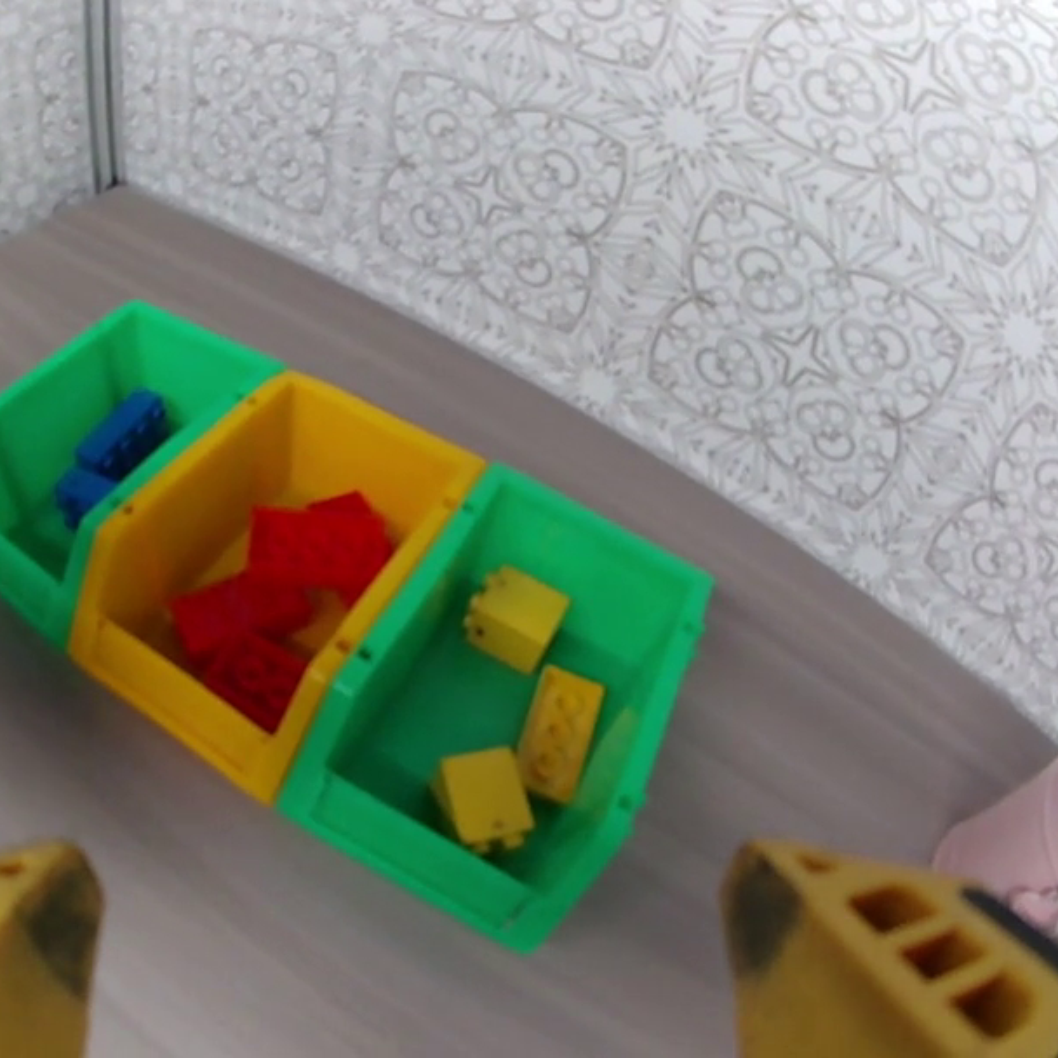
the yellow lego at [515, 615] real width: 1.7 inches.
the red lego at [241, 604] ↔ the yellow brick at [559, 729] distance: 6.4 inches.
